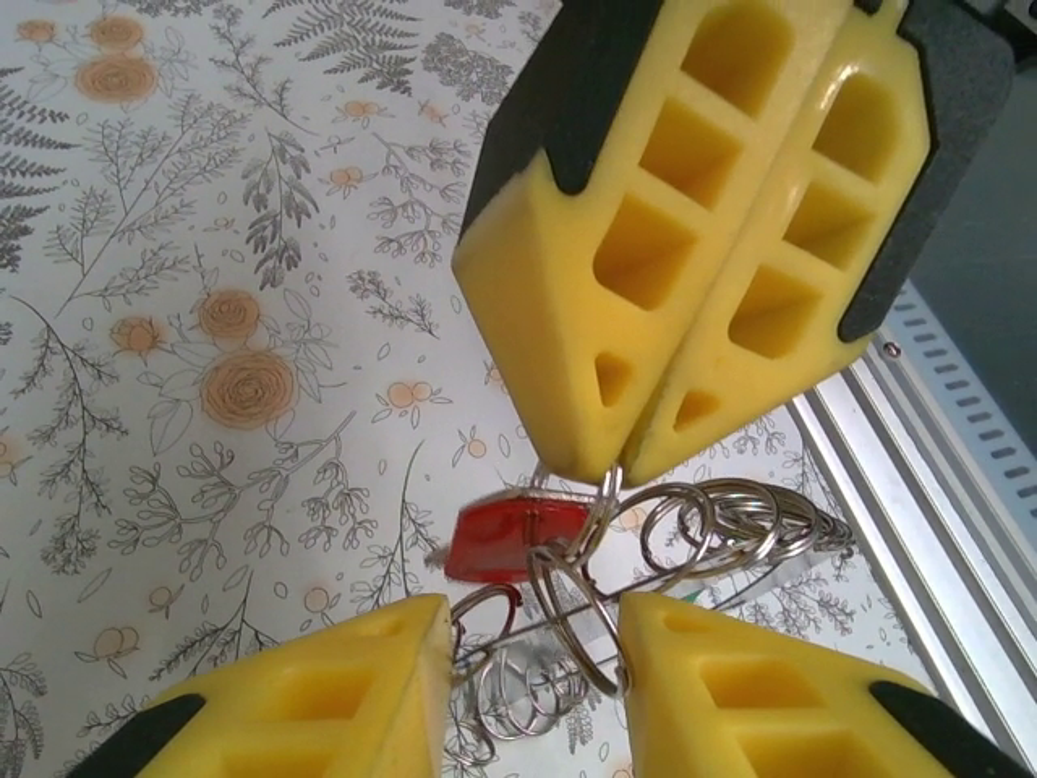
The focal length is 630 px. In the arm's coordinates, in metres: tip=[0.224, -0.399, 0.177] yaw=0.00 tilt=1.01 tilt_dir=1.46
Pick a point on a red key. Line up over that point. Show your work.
Red key: pixel (556, 514)
Going straight down, the gripper lands at: (463, 711)
Error right in the image ~ 0.003 m
Error up in the image ~ 0.016 m
Image right, in the arm's axes = (cos(yaw), sin(yaw)) = (cos(0.00), sin(0.00)) = (1.000, 0.000)
Image up, in the arm's axes = (-sin(yaw), cos(yaw)) = (0.000, 1.000)
Move = error right * image right + error up * image up = 0.003 * (1.000, 0.000) + 0.016 * (0.000, 1.000) = (0.003, 0.016) m
New position = tip + move = (0.224, -0.399) + (0.003, 0.016) = (0.227, -0.383) m
Length of the move = sqrt(0.003**2 + 0.016**2) = 0.016 m
Already lined up (within 0.02 m)? 0.016 < 0.02, so yes
